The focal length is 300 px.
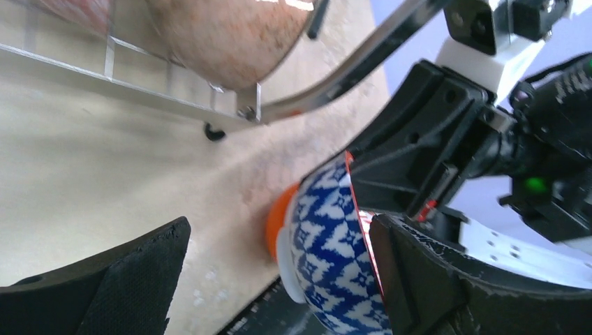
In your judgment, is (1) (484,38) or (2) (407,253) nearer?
(2) (407,253)

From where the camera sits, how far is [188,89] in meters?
0.279

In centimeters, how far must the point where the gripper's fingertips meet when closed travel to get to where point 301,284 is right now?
4.5

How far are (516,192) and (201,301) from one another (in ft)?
0.975

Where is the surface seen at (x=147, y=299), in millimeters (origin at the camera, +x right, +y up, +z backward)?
(-55, -46, -107)

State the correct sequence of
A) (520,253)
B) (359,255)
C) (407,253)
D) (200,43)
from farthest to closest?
(520,253)
(200,43)
(359,255)
(407,253)

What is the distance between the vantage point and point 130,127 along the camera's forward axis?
238 mm

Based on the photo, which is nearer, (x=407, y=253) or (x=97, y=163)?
(x=407, y=253)

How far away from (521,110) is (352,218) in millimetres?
162

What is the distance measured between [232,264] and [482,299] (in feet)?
0.889

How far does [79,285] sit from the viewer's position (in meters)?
0.075

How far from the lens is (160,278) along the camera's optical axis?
0.117 m

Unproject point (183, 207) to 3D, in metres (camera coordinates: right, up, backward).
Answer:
(-0.104, -0.033, -0.268)

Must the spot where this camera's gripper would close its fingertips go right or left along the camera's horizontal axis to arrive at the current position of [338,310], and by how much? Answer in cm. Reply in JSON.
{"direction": "right", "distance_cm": 2.7}

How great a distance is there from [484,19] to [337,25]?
0.366m

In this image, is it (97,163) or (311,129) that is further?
(311,129)

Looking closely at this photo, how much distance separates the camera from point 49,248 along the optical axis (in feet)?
0.638

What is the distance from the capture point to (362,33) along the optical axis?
565 millimetres

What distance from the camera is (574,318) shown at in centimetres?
4.6

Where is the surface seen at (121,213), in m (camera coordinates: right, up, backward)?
(-0.138, -0.033, -0.228)

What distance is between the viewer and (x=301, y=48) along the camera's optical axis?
0.417m

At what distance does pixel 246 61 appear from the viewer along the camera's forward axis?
0.614ft

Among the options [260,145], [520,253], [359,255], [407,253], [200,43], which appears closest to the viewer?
[407,253]

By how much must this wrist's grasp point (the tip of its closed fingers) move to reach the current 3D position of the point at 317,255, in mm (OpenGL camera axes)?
(17, -19, -6)

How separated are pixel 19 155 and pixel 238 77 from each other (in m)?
0.146

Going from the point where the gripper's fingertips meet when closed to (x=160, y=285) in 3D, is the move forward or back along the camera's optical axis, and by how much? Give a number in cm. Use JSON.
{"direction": "back", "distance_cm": 3.2}

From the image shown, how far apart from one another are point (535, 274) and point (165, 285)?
0.420m
